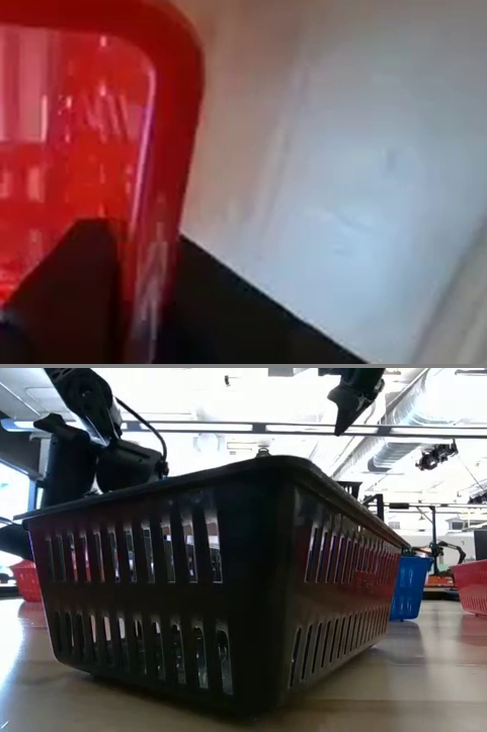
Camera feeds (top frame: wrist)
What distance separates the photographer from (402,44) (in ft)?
0.384

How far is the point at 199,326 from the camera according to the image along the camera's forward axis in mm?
77

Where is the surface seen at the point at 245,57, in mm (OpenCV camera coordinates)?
(0, -19, 124)

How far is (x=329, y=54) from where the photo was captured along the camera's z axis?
0.395 feet

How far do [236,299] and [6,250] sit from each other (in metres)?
0.093

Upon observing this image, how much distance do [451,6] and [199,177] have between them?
0.167 feet

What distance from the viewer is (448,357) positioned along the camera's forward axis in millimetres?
155

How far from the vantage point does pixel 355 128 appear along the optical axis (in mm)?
128

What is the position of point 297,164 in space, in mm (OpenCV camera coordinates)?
(8, -3, 135)

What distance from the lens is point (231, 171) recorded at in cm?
13.9

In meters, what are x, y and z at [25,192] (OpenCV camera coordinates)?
(-0.045, 0.002, 0.159)

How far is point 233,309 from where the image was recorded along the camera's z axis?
0.081 metres

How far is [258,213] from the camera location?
144 millimetres

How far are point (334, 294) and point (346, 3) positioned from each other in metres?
0.059

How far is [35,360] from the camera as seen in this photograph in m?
0.066
